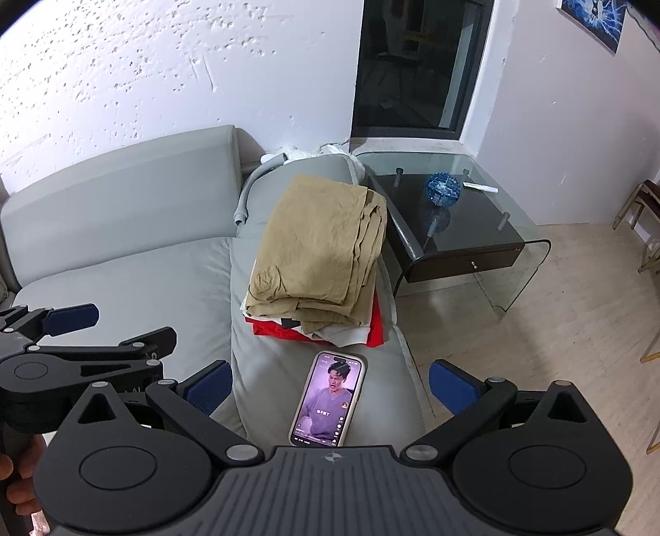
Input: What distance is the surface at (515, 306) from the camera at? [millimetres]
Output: 1038 millimetres or so.
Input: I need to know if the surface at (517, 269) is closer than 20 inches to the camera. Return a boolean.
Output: False
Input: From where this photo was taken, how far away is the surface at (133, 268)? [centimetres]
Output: Approximately 63.6 centimetres.
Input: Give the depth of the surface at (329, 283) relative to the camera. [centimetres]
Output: 43.8 centimetres or so.
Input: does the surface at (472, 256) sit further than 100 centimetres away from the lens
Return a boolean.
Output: False
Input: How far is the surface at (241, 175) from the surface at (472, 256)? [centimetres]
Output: Somewhere around 65.8 centimetres.
